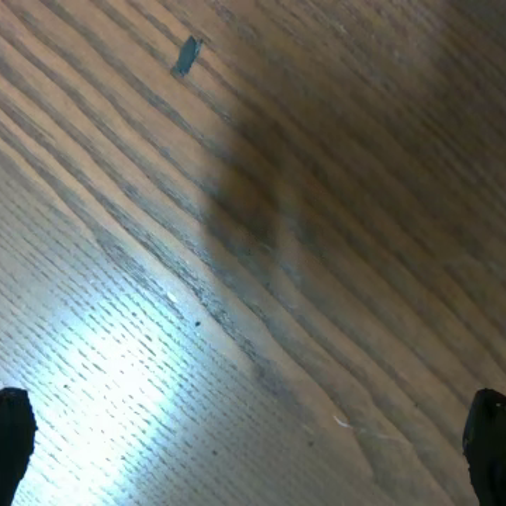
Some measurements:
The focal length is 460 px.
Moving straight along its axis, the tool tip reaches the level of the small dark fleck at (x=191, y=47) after 10.9 cm.
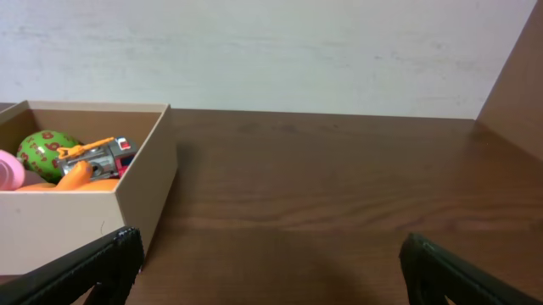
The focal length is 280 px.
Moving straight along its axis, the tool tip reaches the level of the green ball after 22.0 cm.
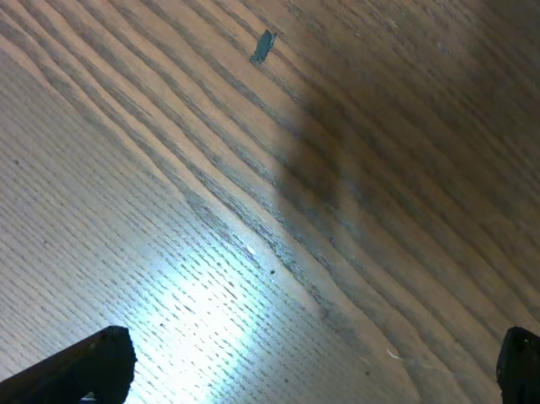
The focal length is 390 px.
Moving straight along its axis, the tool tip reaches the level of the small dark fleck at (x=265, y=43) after 10.8 cm.
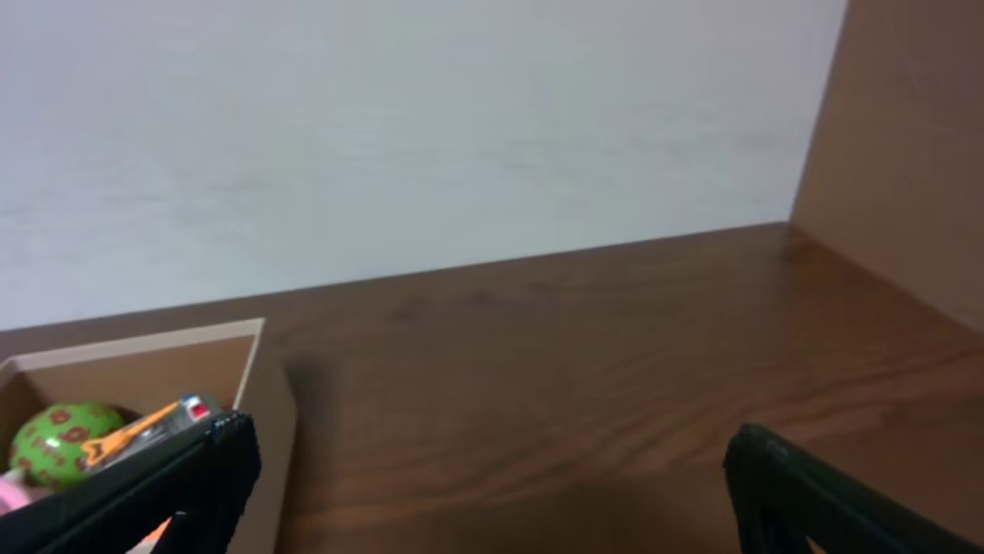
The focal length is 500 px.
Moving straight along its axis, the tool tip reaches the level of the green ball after 18.5 cm.
